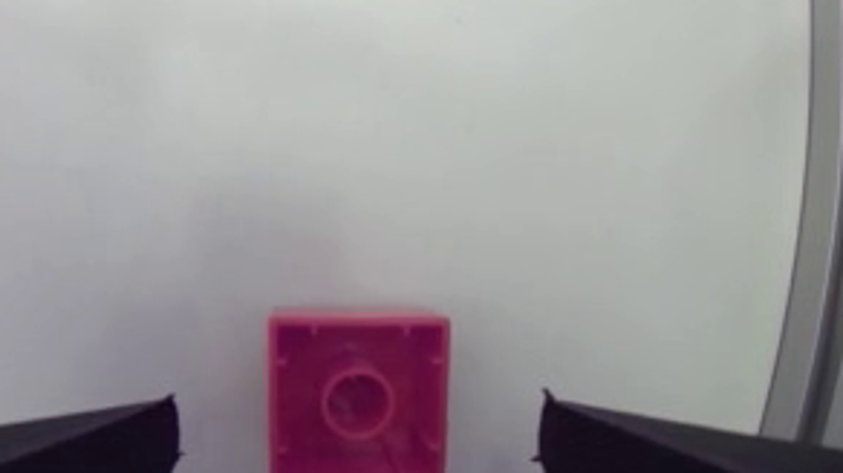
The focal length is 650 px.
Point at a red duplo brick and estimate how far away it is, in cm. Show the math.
Location: (359, 399)
Endpoints: (267, 400), (446, 400)
Size in the image = 446 − 267 = 179 px
Actual size ≈ 3.2 cm
Depth = focal length × actual size / size in the image = 650 × 3.2 / 179 = 11.6 cm
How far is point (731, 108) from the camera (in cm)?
14.4
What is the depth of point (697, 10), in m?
0.14
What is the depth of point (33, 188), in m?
0.13
